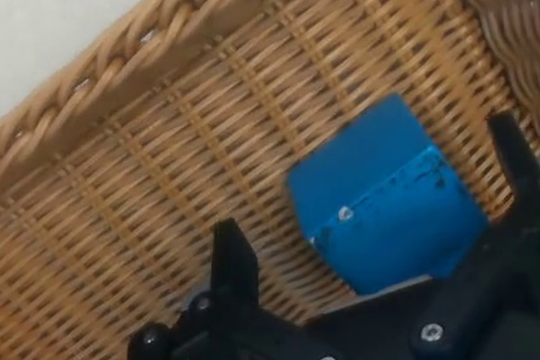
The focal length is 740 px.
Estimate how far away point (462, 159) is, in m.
0.292
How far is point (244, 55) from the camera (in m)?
0.263
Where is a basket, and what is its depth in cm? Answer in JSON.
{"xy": [5, 280], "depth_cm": 30.2}
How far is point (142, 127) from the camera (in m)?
0.274
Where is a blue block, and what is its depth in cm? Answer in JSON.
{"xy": [383, 206], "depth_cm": 23.6}
